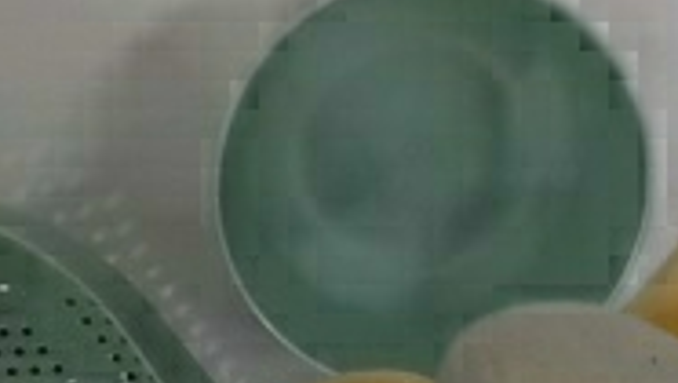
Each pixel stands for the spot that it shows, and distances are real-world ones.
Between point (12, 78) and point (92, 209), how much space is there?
5.8cm

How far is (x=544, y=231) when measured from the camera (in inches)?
14.61

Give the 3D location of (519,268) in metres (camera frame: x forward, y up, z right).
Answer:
(0.371, -0.025, 0.060)

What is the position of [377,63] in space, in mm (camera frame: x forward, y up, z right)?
(390, 44, 13)

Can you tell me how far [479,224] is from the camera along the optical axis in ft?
1.253

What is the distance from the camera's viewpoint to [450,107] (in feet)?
1.275

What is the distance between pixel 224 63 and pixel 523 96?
0.110m

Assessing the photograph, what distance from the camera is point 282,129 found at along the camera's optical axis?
1.273ft

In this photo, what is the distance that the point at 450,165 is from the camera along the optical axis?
15.28 inches

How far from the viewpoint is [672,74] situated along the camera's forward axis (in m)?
0.407

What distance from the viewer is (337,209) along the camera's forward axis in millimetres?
388

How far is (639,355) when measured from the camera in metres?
0.148

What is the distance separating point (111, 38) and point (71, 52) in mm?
16

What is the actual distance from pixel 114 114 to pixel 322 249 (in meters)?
0.095

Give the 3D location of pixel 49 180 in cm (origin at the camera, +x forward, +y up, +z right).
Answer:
(41.1, 0.4, -10.5)

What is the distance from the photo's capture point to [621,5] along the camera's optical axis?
0.413 meters
